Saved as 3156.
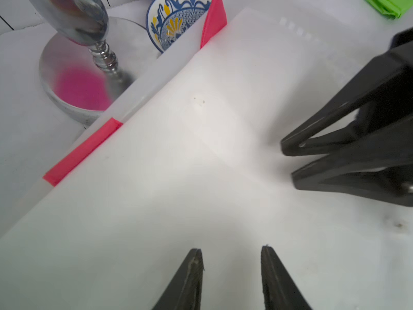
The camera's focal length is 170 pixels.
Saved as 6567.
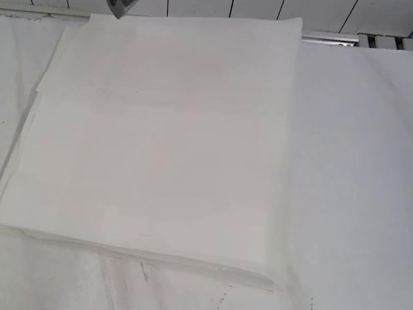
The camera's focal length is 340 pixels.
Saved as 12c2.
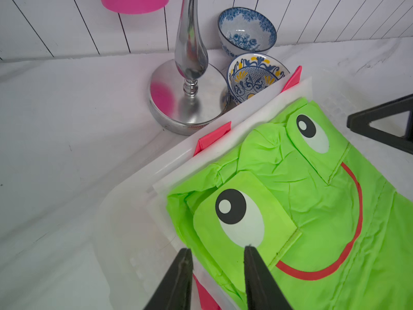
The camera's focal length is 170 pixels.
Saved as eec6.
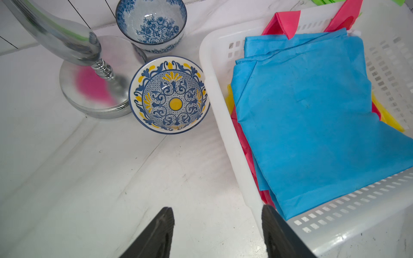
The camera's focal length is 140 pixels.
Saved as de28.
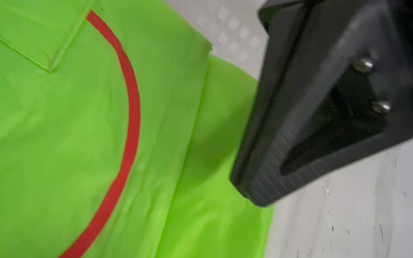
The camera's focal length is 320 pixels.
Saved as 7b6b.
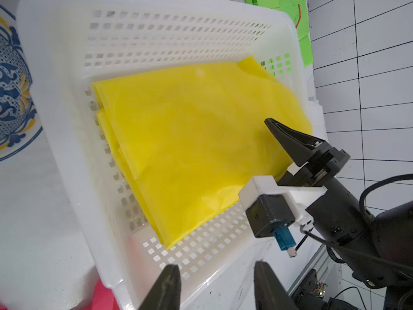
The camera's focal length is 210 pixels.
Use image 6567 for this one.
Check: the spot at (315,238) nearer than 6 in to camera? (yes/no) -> No.
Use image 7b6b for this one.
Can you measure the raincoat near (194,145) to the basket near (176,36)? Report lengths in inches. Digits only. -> 4.7
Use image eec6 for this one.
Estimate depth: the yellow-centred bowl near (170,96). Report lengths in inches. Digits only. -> 10.4
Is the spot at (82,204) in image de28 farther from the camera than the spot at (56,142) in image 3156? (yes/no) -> No.
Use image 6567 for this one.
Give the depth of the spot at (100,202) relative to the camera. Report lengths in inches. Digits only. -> 10.9
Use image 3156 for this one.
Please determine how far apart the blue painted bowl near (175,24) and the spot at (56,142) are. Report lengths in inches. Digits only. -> 7.8
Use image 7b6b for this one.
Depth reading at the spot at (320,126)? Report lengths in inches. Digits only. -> 25.5
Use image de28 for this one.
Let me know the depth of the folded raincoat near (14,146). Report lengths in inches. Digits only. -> 6.0
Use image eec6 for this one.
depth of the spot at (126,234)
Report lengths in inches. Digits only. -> 8.5
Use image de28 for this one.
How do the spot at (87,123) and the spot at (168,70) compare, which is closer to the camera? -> spot at (87,123)
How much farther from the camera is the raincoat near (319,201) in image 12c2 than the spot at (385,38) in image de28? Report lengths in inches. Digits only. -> 2.1
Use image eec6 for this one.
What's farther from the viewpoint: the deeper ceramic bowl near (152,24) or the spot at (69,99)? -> deeper ceramic bowl near (152,24)
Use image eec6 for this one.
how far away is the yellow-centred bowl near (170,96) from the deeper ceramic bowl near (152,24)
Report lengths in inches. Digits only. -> 5.8
